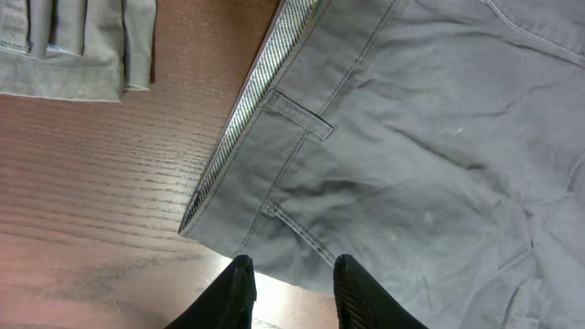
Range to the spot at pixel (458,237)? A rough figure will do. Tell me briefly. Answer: Looking through the camera, the spot at pixel (458,237) is about 25 centimetres away.
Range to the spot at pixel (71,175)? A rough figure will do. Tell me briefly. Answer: Looking through the camera, the spot at pixel (71,175) is about 19 centimetres away.
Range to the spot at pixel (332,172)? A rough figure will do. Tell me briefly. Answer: Looking through the camera, the spot at pixel (332,172) is about 21 centimetres away.
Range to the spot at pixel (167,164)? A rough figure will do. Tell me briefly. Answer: Looking through the camera, the spot at pixel (167,164) is about 20 centimetres away.
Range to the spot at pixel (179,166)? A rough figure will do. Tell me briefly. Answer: Looking through the camera, the spot at pixel (179,166) is about 20 centimetres away.
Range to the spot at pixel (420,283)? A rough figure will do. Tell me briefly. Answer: Looking through the camera, the spot at pixel (420,283) is about 24 centimetres away.
